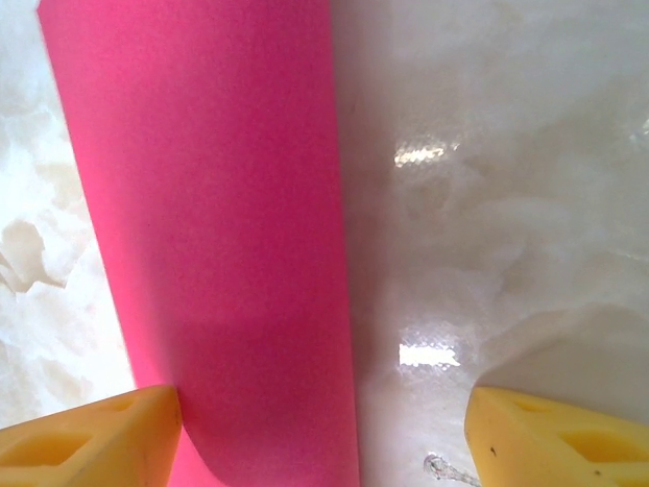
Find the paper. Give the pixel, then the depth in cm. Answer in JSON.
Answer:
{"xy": [209, 224], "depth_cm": 8.4}

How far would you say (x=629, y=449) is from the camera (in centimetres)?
6.5

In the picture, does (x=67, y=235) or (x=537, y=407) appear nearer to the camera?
(x=537, y=407)

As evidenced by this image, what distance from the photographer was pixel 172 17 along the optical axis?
7.4cm

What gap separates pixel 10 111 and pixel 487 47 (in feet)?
0.460

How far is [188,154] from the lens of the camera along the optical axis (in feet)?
0.264

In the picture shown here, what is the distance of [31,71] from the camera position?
0.393 ft

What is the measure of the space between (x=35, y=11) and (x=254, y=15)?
81 millimetres

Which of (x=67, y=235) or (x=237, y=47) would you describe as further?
(x=67, y=235)

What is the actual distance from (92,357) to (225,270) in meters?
0.098

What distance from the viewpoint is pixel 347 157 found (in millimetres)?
87

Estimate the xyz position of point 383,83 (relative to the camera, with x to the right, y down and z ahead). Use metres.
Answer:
(0.011, -0.031, 0.080)

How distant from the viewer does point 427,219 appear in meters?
0.084

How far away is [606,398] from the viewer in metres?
0.079

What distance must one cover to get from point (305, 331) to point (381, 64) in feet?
0.185

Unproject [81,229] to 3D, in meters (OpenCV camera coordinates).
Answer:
(-0.078, -0.004, 0.131)

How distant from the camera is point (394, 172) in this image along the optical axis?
0.084m

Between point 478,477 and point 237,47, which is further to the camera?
point 478,477
